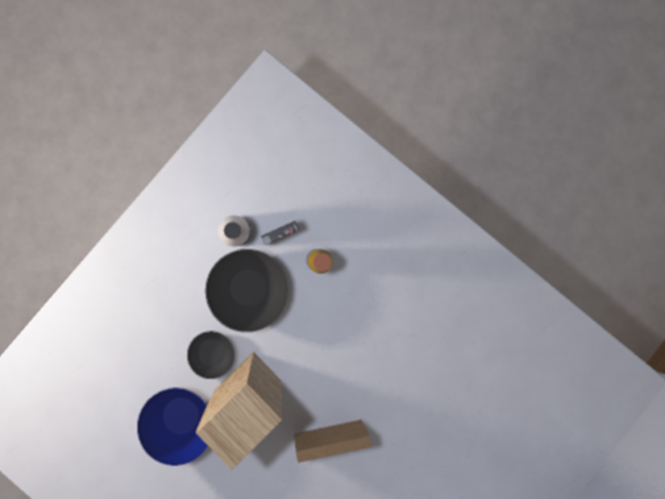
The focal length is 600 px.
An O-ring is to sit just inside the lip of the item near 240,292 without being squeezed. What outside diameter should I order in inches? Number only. 6
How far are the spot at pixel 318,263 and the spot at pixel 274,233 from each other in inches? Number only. 4
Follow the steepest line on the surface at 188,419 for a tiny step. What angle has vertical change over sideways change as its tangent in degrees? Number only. 1
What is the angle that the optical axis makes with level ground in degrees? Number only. 85
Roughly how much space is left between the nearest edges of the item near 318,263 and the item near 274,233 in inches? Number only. 2
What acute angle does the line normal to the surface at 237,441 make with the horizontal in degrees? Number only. 90
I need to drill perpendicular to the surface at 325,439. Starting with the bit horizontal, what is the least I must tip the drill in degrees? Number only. 1
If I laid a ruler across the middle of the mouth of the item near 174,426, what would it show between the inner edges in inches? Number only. 5
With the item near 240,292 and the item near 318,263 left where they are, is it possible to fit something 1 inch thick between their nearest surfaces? Yes.
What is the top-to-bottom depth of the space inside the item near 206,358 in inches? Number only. 1
